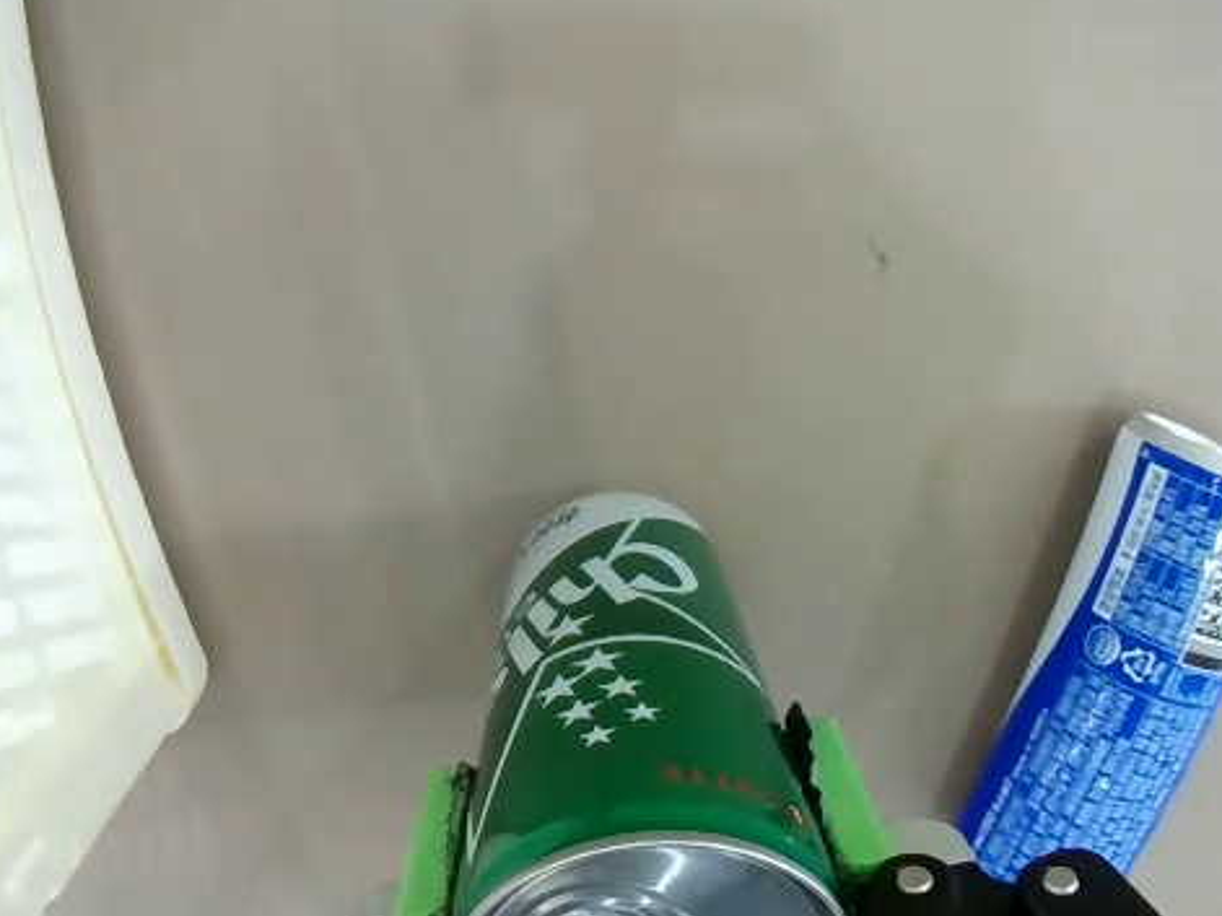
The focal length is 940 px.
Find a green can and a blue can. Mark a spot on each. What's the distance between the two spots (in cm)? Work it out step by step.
Green can: pixel (636, 681), depth ≈ 13.3 cm
Blue can: pixel (1135, 655), depth ≈ 19.1 cm
Offset in the image plane ≈ 11.8 cm
Depth offset = 19.1 − 13.3 = 5.8 cm
Straight-line distance = √(offset in the image plane² + depth offset²) = √(11.8² + 5.8²) = 13.1 cm
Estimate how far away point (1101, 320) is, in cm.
20.9
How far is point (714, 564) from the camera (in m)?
0.188
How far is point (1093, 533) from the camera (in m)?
0.204
